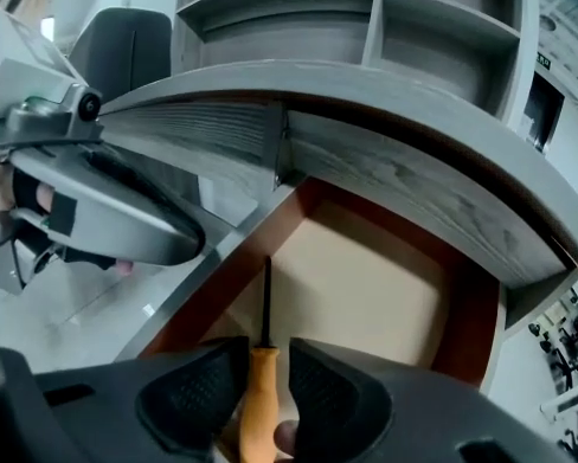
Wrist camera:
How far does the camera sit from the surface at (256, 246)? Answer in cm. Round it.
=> 13 cm.
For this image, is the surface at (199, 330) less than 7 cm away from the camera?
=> No.
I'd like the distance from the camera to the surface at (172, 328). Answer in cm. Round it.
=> Somewhere near 8 cm.
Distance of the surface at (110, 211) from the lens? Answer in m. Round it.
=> It's roughly 0.05 m from the lens.
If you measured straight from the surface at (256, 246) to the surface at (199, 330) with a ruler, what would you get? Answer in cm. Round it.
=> The distance is about 8 cm.
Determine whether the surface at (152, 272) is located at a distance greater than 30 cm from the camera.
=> Yes.
